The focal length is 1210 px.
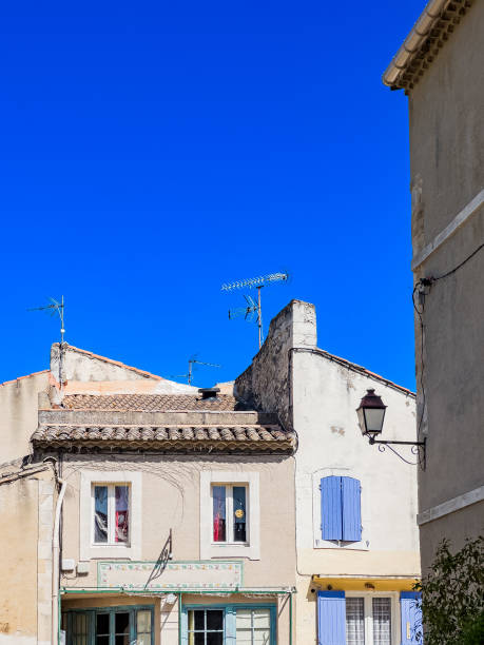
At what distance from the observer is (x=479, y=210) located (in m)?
13.6

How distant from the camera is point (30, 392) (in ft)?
102

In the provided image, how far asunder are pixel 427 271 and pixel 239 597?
13.2 metres

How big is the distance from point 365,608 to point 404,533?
187 cm

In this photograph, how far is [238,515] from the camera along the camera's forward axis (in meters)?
26.9

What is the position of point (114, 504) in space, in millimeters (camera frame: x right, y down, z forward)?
(-2801, 3993, 26625)

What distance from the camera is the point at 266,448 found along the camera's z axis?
26.9 meters

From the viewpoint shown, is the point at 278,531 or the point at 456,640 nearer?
the point at 456,640

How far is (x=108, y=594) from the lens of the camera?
85.8ft

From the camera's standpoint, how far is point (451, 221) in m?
14.4

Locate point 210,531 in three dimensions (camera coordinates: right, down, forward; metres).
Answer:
(-0.69, 4.60, 26.62)

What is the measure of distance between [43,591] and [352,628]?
22.3 feet

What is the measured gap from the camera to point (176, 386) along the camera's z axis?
1377 inches

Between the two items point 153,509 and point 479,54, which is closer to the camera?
point 479,54

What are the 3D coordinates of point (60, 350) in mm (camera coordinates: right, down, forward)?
(-5169, 796, 34562)

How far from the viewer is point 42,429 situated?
89.0 ft

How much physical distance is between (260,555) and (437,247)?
43.7 ft

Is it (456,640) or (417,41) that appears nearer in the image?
(456,640)

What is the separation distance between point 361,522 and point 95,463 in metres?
6.04

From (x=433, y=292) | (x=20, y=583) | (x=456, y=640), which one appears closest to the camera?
(x=456, y=640)

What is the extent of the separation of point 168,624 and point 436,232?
1390 cm

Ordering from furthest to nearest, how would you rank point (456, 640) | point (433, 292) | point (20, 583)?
point (20, 583) → point (433, 292) → point (456, 640)

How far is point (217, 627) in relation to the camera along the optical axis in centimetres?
2627
